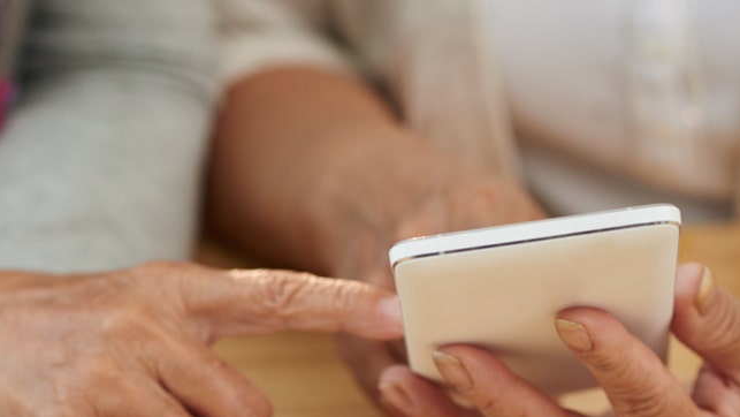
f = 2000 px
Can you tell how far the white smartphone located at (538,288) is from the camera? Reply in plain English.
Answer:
The distance from the camera to the white smartphone located at (538,288) is 535 millimetres.
